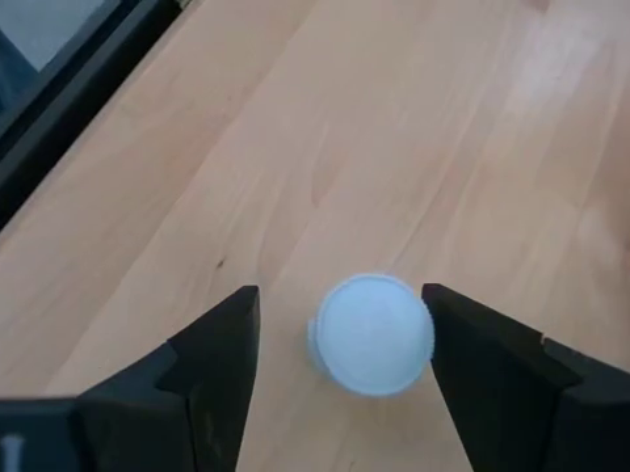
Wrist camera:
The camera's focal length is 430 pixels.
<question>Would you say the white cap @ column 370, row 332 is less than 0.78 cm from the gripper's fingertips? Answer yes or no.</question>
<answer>no</answer>
